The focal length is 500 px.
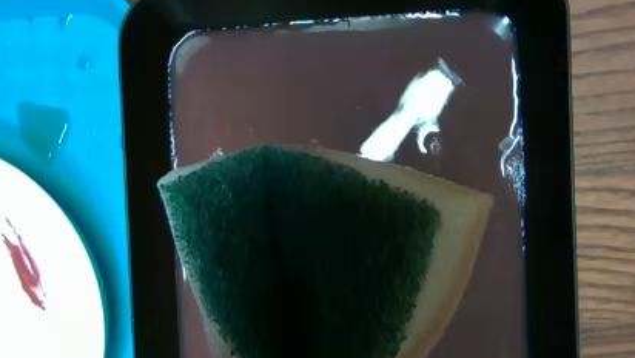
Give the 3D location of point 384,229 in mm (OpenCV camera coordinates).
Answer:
(10, 7, 74)

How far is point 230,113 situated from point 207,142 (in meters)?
0.019

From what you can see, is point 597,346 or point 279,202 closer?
point 279,202

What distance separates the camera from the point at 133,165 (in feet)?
0.721

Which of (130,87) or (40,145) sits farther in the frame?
(40,145)

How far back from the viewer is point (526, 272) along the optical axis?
23.6 centimetres

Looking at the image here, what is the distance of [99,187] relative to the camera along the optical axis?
25.7 centimetres

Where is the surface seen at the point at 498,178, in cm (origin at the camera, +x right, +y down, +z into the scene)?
(8.6, 0.0, 24.0)

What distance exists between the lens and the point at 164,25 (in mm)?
239

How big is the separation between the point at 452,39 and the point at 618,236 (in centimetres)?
12.2

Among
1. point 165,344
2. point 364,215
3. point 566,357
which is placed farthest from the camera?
point 165,344

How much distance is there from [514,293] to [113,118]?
218 mm

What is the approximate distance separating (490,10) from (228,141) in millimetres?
139

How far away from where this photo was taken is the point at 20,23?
266 mm

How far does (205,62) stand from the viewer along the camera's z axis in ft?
0.832

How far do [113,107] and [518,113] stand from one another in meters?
0.202

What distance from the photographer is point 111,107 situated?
0.259m

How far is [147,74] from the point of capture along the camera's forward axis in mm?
236

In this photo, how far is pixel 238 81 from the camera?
252mm

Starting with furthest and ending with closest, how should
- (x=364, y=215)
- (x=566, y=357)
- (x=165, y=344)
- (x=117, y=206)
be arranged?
(x=117, y=206), (x=165, y=344), (x=566, y=357), (x=364, y=215)

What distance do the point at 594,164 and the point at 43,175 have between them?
276 millimetres

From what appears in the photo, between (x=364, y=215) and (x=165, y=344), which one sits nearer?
(x=364, y=215)

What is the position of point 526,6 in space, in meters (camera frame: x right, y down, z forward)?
(0.091, -0.074, 0.225)
